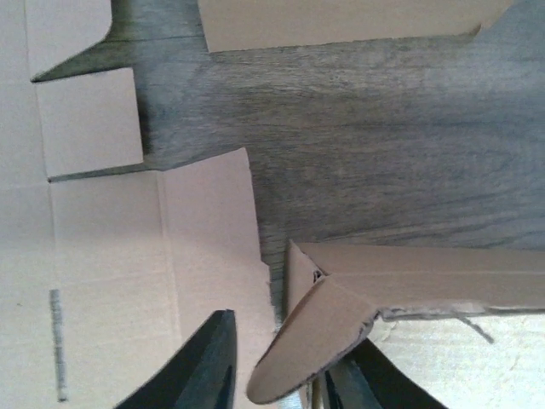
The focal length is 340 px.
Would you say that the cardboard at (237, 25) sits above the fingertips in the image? yes
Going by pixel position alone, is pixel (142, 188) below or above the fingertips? above
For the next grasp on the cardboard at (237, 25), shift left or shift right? left
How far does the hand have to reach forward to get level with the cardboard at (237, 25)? approximately 13.8 centimeters
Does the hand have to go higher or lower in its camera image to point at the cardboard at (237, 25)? up
